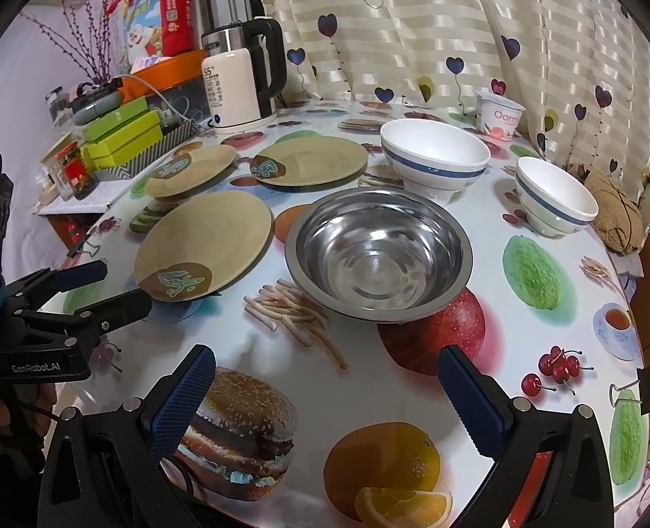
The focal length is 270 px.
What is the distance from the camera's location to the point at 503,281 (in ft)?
0.63

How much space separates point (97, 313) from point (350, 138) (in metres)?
0.41

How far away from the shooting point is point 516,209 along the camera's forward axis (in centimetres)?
25.7

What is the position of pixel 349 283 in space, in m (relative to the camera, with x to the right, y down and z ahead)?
(0.019, 0.015, 0.203)

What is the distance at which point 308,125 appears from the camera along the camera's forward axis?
465mm

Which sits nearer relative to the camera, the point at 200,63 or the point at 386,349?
the point at 386,349

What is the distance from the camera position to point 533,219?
220 millimetres

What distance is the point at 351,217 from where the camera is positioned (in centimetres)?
21.5

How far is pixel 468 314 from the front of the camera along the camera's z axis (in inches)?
6.90

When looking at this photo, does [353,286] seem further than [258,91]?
No

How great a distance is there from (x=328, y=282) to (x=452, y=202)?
0.17 meters

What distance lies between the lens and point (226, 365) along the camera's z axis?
164mm

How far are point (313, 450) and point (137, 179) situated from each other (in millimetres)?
541

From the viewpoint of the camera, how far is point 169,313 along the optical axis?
0.20 metres

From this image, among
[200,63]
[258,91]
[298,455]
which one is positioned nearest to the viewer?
[298,455]

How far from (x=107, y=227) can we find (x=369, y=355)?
1.333ft

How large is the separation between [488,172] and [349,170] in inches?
8.35

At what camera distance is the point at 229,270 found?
0.683ft

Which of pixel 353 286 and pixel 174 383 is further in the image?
pixel 353 286

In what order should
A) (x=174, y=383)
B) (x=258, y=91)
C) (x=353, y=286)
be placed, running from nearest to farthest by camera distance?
1. (x=174, y=383)
2. (x=353, y=286)
3. (x=258, y=91)

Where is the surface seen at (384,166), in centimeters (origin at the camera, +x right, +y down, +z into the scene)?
(7.8, -12.9, 32.8)

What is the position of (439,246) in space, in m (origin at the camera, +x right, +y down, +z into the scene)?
(0.089, -0.014, 0.192)

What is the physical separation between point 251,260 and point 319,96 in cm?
61.0
